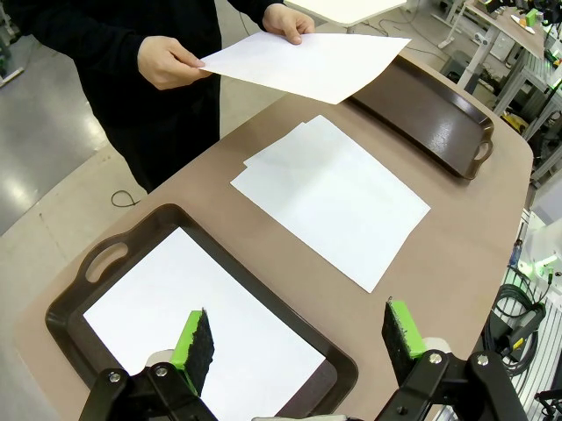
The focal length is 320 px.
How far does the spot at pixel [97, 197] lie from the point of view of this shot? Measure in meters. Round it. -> Approx. 1.48 metres
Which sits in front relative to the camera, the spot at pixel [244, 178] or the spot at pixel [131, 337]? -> The spot at pixel [131, 337]
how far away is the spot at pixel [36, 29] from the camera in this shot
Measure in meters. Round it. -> Approx. 0.36 metres
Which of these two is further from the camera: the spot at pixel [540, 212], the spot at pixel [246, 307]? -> The spot at pixel [540, 212]
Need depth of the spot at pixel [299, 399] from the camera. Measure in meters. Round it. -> Approx. 0.38 metres
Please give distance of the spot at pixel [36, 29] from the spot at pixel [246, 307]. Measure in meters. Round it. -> Approx. 0.59 metres
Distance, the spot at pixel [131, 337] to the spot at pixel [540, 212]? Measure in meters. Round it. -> Approx. 2.28 metres
